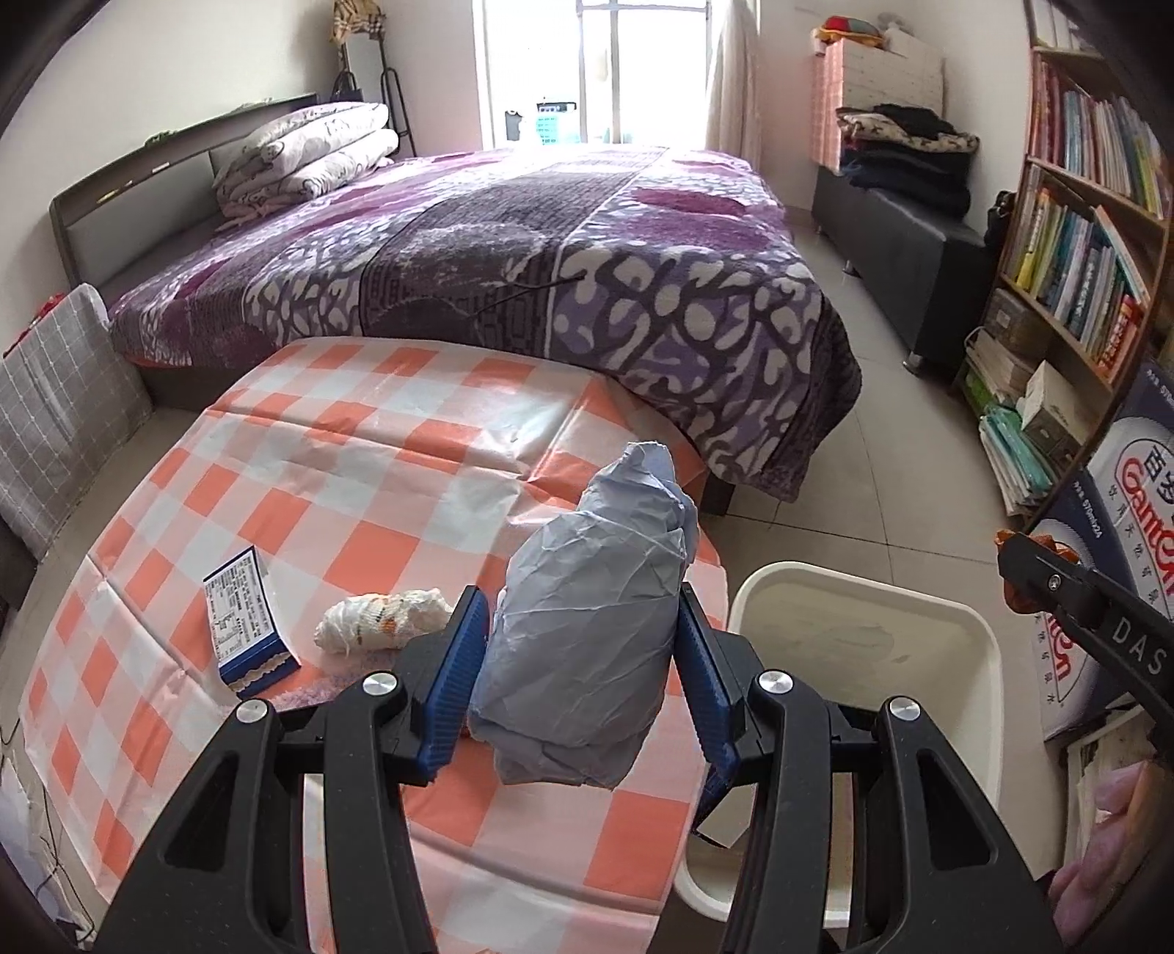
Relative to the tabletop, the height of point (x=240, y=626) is 18mm.
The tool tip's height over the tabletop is 119mm.
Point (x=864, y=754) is 163mm above the tabletop.
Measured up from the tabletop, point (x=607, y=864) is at 0mm.
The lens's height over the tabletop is 241mm.
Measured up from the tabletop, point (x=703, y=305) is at 40mm.
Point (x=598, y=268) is 59mm above the tabletop.
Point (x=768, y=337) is 27mm above the tabletop.
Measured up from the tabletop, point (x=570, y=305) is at 26mm.
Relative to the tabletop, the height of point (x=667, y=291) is 47mm.
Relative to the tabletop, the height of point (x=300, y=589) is 0mm.
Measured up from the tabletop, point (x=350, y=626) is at 30mm.
